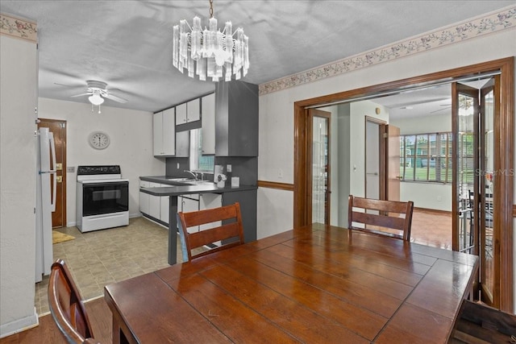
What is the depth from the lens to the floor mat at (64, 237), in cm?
404.7
